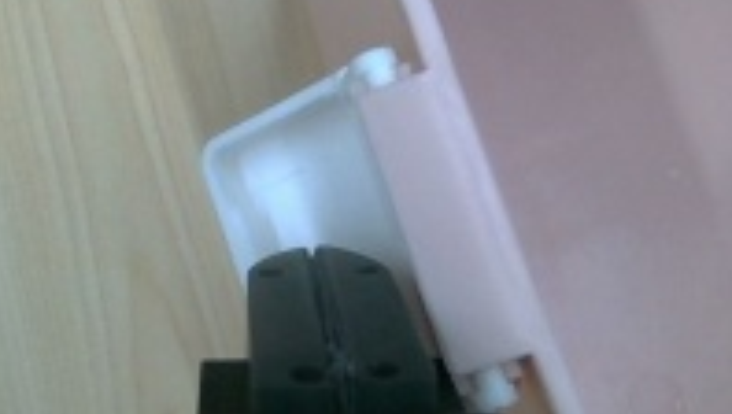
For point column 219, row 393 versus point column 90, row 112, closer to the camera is point column 219, row 393.
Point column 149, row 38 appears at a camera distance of 9 inches.
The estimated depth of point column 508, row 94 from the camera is 9 inches.
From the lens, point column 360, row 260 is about 4 inches away.
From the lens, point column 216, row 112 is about 9 inches away.
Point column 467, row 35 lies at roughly 9 inches from the camera.
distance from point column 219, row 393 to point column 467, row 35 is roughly 6 inches
